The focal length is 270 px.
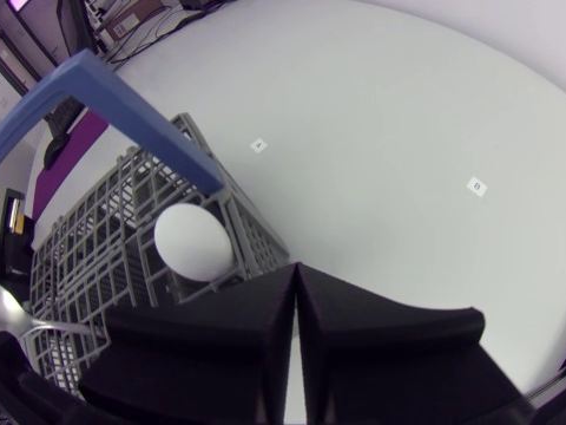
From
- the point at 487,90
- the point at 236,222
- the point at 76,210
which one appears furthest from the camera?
the point at 487,90

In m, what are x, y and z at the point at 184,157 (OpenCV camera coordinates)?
(-0.043, -0.024, 0.110)

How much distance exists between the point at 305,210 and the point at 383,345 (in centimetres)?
20.9

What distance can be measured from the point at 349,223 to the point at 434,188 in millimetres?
85

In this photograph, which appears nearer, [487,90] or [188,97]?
[487,90]

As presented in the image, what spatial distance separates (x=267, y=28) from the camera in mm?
441

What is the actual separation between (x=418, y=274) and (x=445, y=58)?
0.298m

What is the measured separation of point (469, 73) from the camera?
0.252 m

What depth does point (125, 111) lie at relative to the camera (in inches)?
3.21

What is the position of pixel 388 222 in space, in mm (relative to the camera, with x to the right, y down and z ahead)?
(89, 9, 215)

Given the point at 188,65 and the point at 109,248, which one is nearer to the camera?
the point at 109,248

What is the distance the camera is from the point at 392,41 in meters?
0.318

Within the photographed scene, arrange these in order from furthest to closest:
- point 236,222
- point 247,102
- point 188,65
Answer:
point 188,65
point 247,102
point 236,222

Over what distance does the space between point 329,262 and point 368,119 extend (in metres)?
0.160

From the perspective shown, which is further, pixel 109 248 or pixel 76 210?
pixel 76 210

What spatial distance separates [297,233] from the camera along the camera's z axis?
23.8cm

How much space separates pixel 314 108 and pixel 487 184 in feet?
0.690

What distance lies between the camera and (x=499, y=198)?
0.186 meters

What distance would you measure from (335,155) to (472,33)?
0.348m

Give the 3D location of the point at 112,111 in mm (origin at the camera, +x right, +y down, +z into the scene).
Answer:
(-63, -35, 78)

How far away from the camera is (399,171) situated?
23.1cm

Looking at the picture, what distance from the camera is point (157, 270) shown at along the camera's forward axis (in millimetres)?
124

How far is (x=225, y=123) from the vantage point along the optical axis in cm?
33.6
